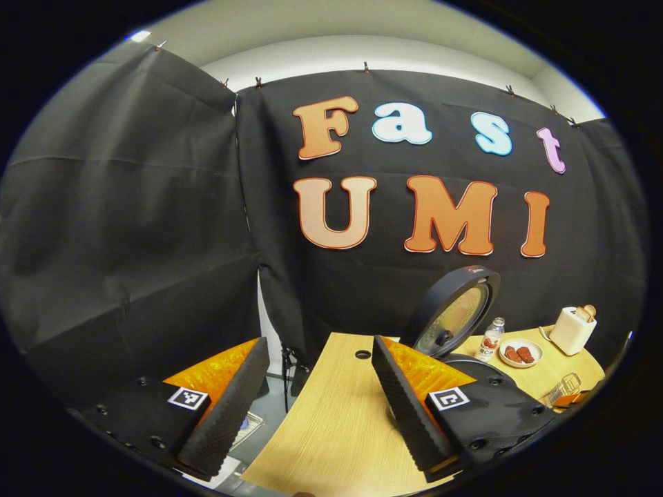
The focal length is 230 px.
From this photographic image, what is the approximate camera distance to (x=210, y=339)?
2.006ft

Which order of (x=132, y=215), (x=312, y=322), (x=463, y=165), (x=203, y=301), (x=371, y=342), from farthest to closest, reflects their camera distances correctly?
(x=312, y=322), (x=371, y=342), (x=463, y=165), (x=203, y=301), (x=132, y=215)

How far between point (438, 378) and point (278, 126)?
1069mm

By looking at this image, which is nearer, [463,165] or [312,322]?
[463,165]

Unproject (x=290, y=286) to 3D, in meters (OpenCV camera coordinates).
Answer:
(-0.195, 0.208, 1.024)

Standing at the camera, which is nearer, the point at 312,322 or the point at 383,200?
the point at 383,200

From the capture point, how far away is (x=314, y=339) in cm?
110.6

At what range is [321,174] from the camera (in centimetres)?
83.4

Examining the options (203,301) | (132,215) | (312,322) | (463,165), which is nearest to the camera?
(132,215)

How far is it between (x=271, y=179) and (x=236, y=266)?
45.8 centimetres

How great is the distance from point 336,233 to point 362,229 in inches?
4.20

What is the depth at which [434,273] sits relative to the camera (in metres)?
0.78

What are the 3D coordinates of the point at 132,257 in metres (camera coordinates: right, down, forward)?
(-0.491, 0.022, 0.380)

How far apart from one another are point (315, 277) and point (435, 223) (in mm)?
560

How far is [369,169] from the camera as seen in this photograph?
775 millimetres

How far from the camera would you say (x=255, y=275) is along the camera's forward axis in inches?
36.94

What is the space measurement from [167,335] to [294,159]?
86.6cm

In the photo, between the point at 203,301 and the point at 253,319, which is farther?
the point at 253,319

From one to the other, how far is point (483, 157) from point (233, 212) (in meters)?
1.05

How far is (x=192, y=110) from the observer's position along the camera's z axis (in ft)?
1.85

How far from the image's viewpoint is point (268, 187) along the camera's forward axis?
0.92 metres

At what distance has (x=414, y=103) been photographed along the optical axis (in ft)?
2.24

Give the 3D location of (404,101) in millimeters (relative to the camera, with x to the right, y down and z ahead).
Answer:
(317, -694, 692)
